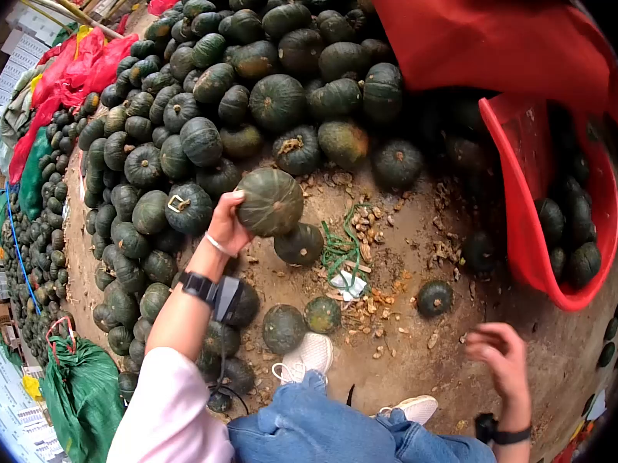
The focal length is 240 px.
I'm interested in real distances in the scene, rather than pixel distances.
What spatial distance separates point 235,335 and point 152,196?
0.39 meters

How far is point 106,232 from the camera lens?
0.55 meters

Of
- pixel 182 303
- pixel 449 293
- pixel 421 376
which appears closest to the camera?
pixel 182 303

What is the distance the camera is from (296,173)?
1.611 ft

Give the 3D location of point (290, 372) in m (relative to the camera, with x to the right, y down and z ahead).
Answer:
(-0.037, 0.313, 0.459)

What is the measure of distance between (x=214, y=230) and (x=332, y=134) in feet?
0.89

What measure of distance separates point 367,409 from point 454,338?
0.28m

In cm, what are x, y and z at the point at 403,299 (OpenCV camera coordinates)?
(20.8, 15.0, 48.0)

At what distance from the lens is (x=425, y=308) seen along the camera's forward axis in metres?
0.43

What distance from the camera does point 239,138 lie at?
18.59 inches

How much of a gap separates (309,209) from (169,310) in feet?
1.17

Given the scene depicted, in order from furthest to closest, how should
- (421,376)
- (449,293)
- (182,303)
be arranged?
(421,376)
(449,293)
(182,303)

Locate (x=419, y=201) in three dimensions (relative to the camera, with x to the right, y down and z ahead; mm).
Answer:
(245, -66, 485)

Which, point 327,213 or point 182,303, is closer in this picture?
point 182,303

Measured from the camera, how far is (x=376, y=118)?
0.39m

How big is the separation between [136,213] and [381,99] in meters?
0.56

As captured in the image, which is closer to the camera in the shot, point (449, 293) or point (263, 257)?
point (449, 293)

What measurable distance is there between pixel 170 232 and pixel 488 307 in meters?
0.80

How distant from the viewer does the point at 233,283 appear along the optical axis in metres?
0.34

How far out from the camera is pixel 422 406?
1.368ft

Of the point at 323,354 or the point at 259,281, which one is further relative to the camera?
the point at 259,281

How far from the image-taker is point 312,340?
0.47 meters

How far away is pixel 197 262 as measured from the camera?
0.34 meters
